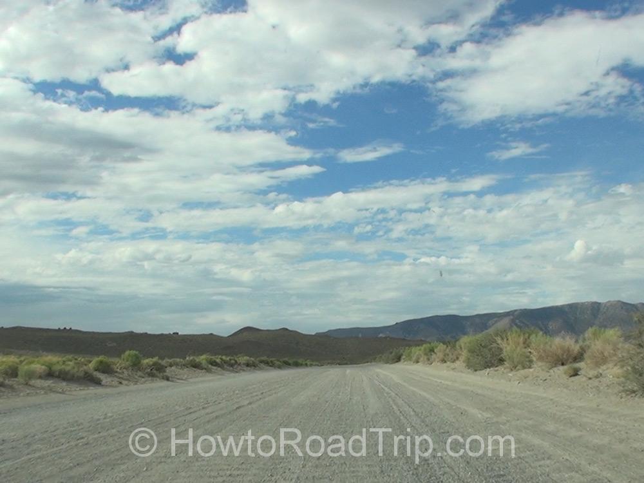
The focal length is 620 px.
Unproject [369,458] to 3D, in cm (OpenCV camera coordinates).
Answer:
(65, 297, 855)

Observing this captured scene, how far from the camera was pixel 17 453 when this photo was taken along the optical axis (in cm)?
912

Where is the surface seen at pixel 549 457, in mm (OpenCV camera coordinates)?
(3024, 2878, 8320)

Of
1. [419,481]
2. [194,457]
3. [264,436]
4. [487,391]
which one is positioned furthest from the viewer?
[487,391]

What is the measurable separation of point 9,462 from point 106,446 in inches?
56.6

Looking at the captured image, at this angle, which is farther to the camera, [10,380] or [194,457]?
[10,380]

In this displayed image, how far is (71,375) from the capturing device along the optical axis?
26.6 metres

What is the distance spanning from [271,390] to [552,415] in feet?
36.0

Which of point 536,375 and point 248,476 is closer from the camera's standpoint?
point 248,476

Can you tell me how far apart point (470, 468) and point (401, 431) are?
3.09m

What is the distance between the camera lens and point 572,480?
23.4 feet

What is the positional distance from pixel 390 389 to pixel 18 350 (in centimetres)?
7082

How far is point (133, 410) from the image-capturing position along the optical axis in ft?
48.2

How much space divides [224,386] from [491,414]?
1352cm

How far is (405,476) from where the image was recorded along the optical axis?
7426 mm

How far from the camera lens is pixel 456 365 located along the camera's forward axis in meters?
36.3

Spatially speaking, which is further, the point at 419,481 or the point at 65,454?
the point at 65,454

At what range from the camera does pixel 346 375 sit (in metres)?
34.1

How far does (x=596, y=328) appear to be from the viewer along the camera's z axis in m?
22.6

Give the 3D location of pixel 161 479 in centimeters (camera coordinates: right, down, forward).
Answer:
(-189, 281, 737)

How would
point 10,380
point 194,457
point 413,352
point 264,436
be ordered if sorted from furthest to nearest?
point 413,352, point 10,380, point 264,436, point 194,457

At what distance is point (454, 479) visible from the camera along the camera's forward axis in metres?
7.23

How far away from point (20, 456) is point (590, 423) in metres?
9.32
